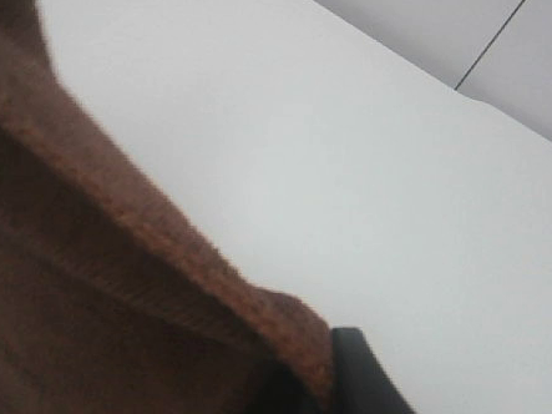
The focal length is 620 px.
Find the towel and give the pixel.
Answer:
(72, 346)

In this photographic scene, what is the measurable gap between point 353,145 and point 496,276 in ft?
0.55

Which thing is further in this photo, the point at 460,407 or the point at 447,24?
the point at 447,24

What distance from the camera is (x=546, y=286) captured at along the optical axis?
1.787 feet

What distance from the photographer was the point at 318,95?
0.56 m

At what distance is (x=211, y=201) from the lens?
17.41 inches

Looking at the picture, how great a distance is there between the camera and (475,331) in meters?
0.48

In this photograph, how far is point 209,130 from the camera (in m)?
0.48

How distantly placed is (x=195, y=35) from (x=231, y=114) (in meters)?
0.09

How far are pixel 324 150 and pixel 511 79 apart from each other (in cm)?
25.1

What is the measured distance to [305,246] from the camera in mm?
455

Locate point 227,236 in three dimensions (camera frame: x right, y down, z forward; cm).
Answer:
(-3.3, 2.0, 43.0)

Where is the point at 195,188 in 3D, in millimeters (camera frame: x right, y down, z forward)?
(-56, -13, 443)

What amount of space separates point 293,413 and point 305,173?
41.7cm

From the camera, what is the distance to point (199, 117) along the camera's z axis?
48.4 centimetres

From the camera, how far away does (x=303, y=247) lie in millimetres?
453

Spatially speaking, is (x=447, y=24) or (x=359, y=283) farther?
(x=447, y=24)
